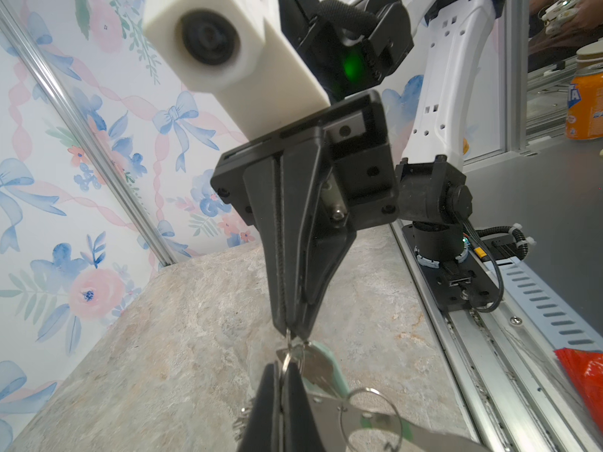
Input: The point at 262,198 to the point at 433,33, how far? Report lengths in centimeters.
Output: Approx. 38.9cm.
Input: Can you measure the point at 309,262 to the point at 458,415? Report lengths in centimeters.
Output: Approx. 24.8cm.
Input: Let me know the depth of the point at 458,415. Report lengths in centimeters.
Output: Approx. 24.9cm.
